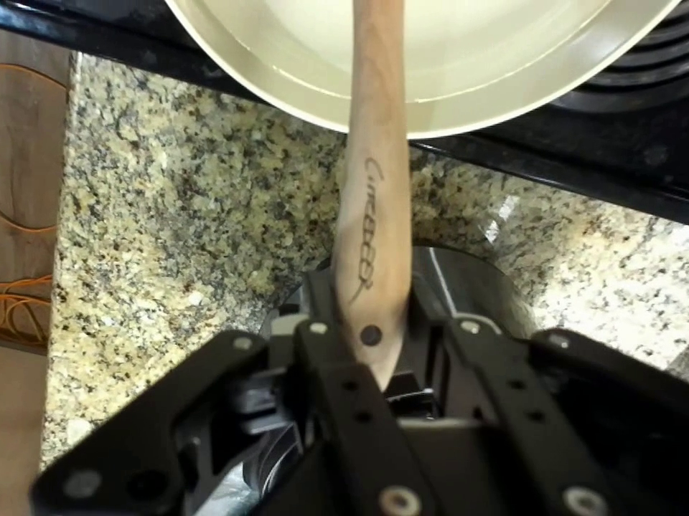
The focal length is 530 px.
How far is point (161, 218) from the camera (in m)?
0.457
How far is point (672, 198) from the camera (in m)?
0.367
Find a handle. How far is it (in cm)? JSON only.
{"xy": [373, 251], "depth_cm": 15.4}
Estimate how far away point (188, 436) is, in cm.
9.5
